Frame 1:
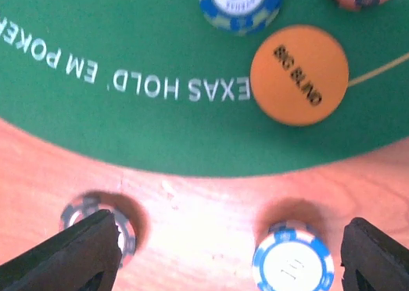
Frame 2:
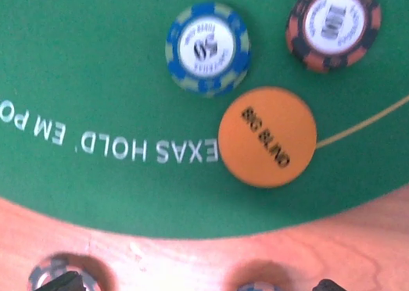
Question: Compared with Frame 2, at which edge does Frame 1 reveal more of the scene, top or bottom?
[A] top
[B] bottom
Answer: B

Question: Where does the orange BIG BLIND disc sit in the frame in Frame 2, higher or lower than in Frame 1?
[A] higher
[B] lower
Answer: B

